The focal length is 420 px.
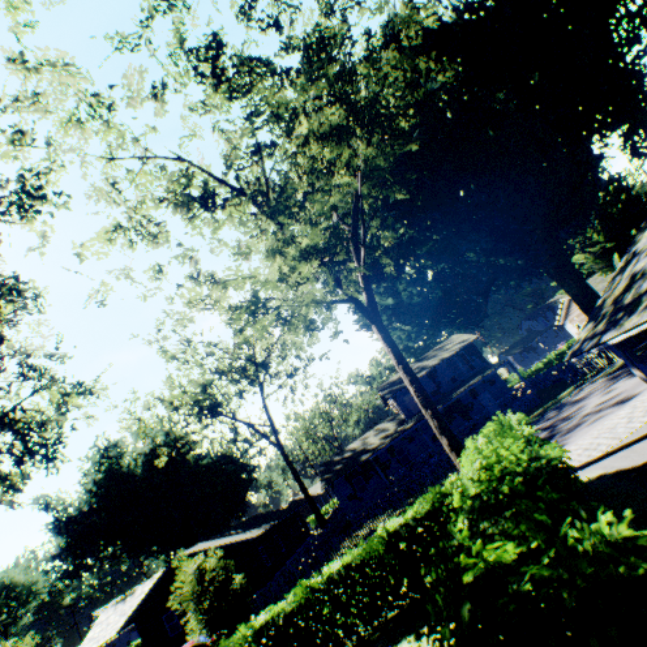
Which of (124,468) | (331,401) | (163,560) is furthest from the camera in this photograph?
(331,401)

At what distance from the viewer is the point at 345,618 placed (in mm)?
13529

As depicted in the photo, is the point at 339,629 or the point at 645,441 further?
the point at 339,629

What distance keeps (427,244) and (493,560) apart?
106 feet

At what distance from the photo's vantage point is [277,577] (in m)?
35.5

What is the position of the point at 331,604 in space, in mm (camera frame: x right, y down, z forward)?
(274, 8650, 13050)

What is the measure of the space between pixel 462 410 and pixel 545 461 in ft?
126

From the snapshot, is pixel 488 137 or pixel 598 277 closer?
pixel 488 137

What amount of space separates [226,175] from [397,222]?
20598mm

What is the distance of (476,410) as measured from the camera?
135 ft

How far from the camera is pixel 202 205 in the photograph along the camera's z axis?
15.9 m

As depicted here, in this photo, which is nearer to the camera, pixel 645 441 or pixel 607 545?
pixel 607 545

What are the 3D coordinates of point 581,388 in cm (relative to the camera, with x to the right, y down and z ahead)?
(1796, 446, 2861)

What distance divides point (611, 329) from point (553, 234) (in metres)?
30.6

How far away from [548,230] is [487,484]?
32.1 meters

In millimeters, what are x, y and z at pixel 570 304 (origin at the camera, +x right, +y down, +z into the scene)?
(28337, -2227, 46894)

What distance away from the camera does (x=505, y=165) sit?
2957 centimetres

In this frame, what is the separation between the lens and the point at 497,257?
3112cm

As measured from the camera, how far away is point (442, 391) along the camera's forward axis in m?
42.1

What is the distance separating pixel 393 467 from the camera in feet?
134

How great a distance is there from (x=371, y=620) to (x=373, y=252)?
26533 mm

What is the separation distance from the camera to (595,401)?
22.3 metres

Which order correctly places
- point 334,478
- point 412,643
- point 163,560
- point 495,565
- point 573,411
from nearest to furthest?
point 495,565
point 412,643
point 573,411
point 334,478
point 163,560
